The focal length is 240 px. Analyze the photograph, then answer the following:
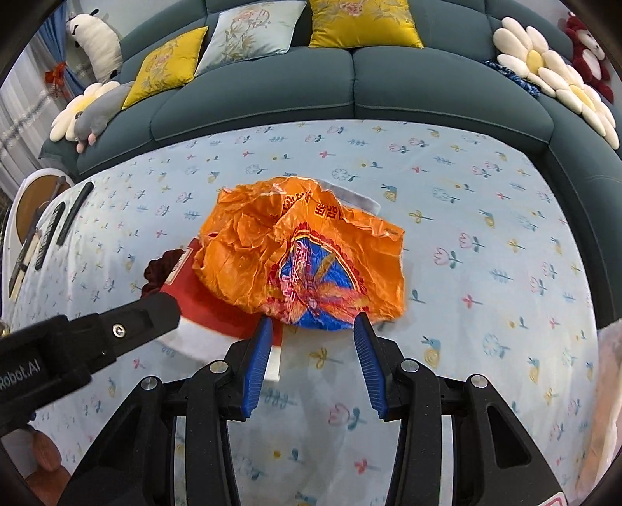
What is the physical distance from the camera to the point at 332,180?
221 mm

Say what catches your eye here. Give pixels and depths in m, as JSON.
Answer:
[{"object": "crumpled orange plastic wrapper", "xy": [307, 257], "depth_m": 0.137}, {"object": "teal sofa", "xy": [350, 90], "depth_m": 0.522}]

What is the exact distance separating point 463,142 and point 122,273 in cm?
43.3

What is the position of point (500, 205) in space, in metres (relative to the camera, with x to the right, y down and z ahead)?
(0.189, -0.056, 0.183)

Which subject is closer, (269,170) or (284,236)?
(284,236)

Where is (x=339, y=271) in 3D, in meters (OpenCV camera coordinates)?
(0.017, 0.006, 0.151)

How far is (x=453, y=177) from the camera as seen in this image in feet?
0.675

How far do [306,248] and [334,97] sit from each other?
23.29 inches

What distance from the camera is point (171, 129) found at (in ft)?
2.053

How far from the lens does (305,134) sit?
0.266 meters

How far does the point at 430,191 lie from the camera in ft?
0.656

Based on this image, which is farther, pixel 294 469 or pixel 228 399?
pixel 294 469

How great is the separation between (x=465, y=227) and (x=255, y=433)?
0.228 metres

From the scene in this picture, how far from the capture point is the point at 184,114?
59.9 centimetres

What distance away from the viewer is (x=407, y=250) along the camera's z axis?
6.91 inches

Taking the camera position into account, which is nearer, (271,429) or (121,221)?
(271,429)

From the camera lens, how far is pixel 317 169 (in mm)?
231
